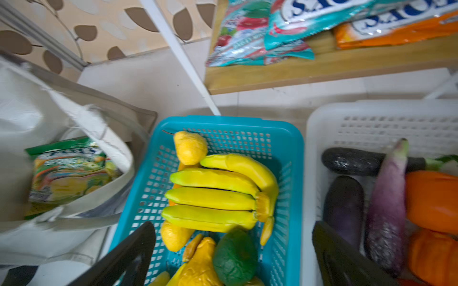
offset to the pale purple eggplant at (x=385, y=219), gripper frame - Right 19.7 centimeters, then down 9.4 centimeters, then forward 7.8 centimeters.
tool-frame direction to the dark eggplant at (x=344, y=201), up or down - Down.
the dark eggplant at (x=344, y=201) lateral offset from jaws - Right 15.8 centimeters.
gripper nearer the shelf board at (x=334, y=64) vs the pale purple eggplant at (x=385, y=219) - The shelf board.
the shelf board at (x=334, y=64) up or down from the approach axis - Up.
